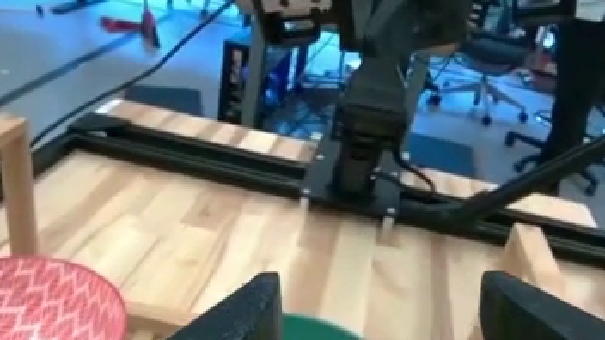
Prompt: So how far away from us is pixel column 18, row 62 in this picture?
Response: about 342.1 centimetres

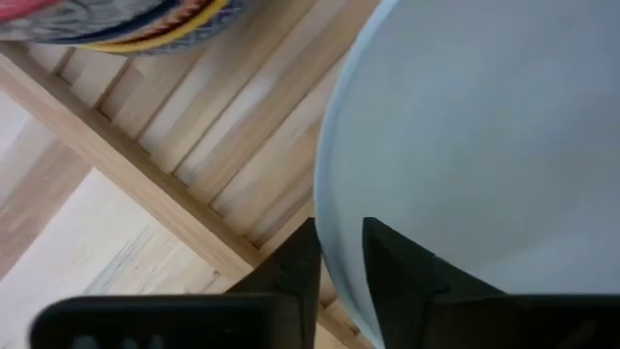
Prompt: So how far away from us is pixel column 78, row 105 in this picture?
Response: about 17.0 centimetres

